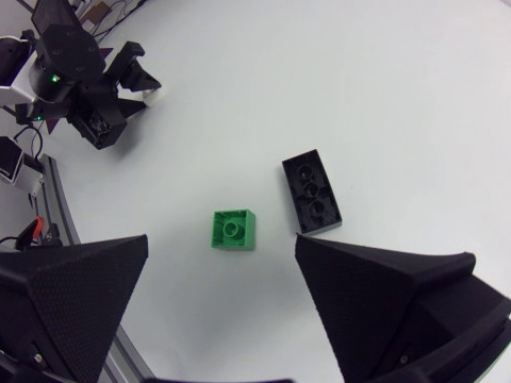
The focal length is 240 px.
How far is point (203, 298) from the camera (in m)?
0.202
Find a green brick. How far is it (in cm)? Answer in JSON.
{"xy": [232, 237], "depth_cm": 19.3}
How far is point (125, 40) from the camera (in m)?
0.623
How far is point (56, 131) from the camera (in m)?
0.587
